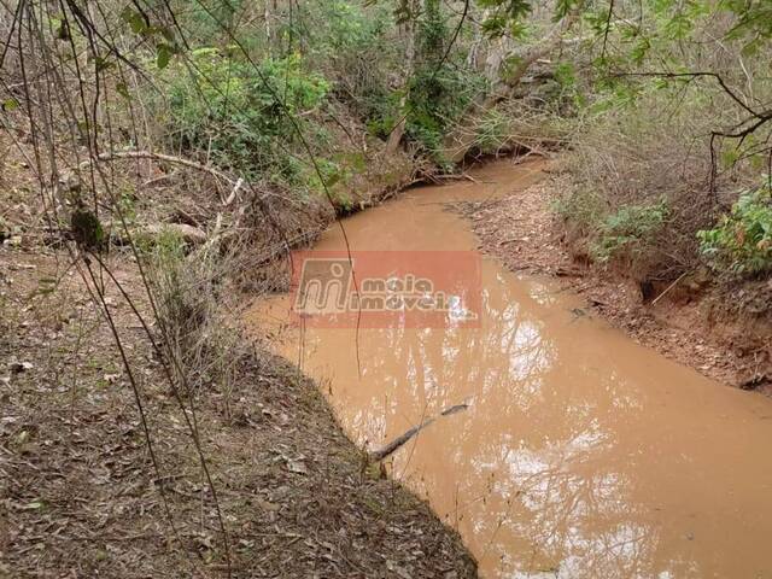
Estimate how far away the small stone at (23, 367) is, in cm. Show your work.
Edge pixels: (10, 369), (33, 364)
Actual span ≈ 15.4 cm
Span in pixels = √((33 − 10)² + (369 − 364)²) = 24 px
Focal length ≈ 650 px
Depth = focal length × actual span ÷ span in pixels = 650 × 15.4 ÷ 24 = 417.1 cm
